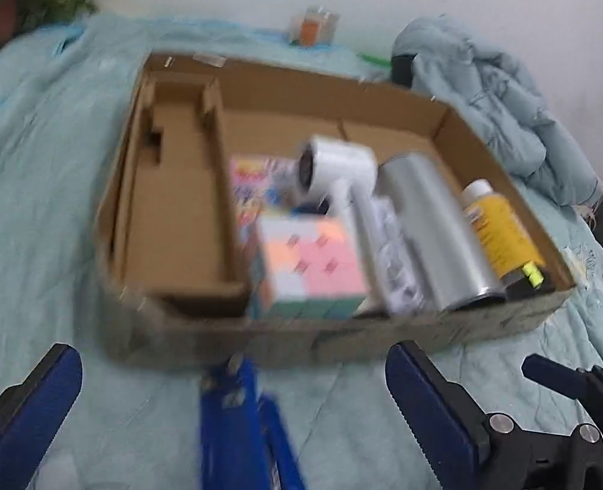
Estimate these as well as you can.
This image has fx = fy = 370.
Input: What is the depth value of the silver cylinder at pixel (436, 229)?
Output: roughly 29.8 centimeters
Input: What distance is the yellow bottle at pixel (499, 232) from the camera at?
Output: roughly 32.3 centimeters
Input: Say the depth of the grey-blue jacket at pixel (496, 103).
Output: roughly 60.0 centimeters
